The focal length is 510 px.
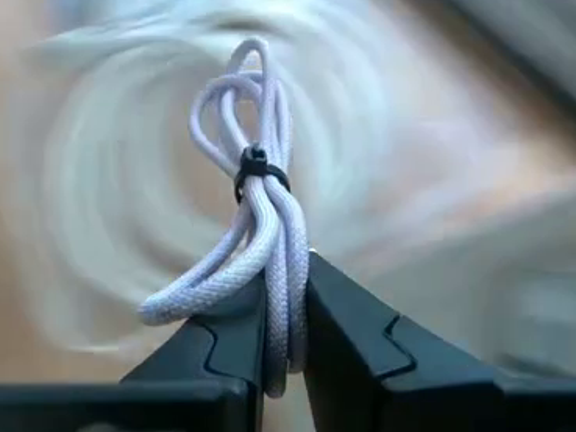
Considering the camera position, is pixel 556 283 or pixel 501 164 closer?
pixel 556 283

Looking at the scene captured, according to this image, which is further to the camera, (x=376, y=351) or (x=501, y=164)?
(x=501, y=164)

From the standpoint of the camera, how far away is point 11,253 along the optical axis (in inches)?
10.71

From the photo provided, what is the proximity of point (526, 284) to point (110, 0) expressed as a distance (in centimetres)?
24.7

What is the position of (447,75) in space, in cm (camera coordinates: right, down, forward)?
(9.9, -8.9, 32.5)

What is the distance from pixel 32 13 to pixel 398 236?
1.032 feet

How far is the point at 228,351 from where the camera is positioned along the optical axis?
0.066 meters

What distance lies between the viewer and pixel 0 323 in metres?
0.253

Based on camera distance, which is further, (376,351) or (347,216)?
(347,216)

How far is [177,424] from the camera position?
0.116 feet

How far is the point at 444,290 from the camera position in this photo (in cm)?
25.9

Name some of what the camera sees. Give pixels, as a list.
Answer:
- bundled white USB cable (252, 253)

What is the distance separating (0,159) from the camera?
302 mm

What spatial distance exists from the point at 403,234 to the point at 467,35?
156mm

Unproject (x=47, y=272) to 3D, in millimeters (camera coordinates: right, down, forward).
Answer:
(-131, 31, 267)

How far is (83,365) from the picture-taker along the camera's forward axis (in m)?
0.244

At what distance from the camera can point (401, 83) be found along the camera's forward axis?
1.057 feet

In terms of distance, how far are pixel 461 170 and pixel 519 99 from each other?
6.6 centimetres
